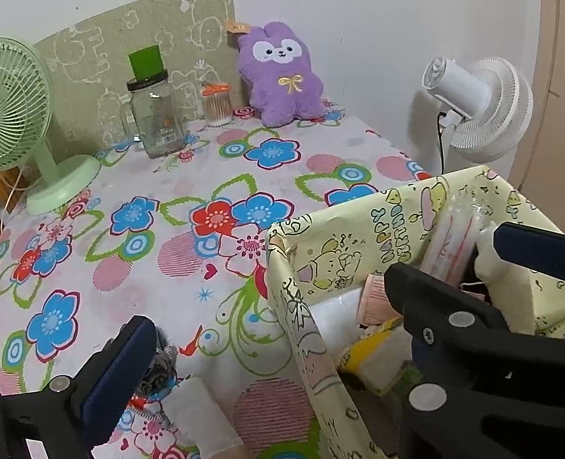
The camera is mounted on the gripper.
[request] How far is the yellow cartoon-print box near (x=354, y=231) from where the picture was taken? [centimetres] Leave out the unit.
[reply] 19.9
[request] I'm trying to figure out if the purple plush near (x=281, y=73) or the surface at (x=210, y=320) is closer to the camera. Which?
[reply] surface at (x=210, y=320)
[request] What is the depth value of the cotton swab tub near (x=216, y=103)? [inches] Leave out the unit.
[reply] 20.6
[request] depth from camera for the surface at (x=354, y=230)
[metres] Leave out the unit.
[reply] 0.199
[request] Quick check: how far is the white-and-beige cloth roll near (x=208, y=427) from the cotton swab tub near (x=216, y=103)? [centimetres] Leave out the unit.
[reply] 51.1
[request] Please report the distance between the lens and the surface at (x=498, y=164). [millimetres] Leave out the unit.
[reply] 998
